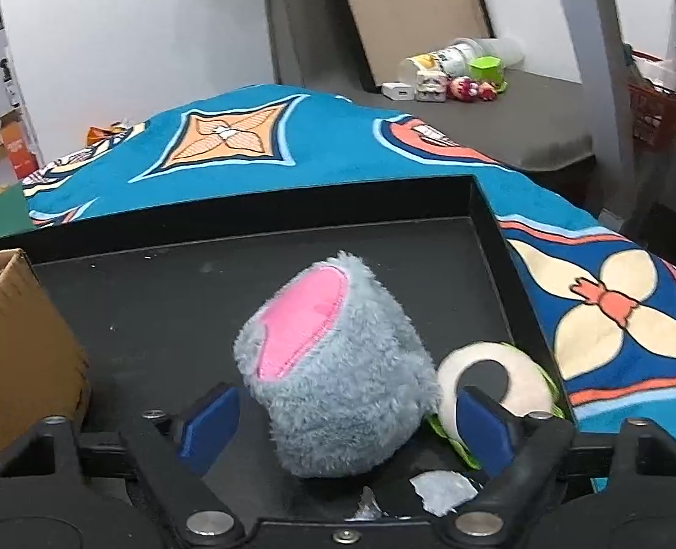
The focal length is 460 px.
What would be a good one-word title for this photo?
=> Plush
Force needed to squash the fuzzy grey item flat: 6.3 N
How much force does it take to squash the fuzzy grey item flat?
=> 6.3 N
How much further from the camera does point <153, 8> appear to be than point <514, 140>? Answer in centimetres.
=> 76.7
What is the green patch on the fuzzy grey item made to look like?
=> The patch is pink, not green.
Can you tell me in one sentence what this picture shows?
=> A gripper reaches toward a fuzzy grey and pink plush item in a black tray, with a round cream-and-green object beside it and a blue patterned cloth underneath.
